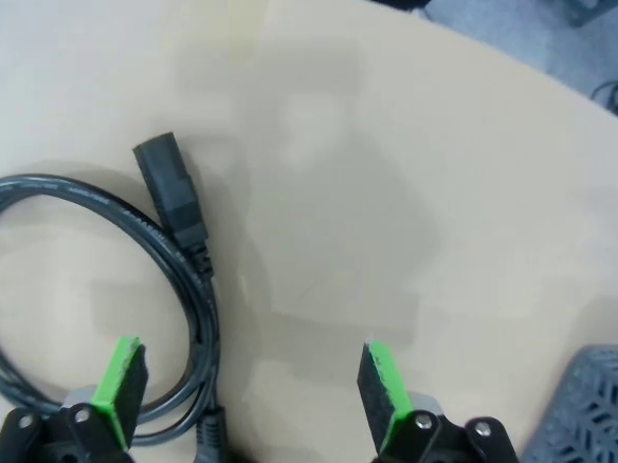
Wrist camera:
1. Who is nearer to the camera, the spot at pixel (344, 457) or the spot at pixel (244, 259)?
the spot at pixel (244, 259)
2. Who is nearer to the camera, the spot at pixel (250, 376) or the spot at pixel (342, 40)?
the spot at pixel (342, 40)
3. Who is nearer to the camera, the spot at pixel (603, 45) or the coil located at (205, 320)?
the coil located at (205, 320)
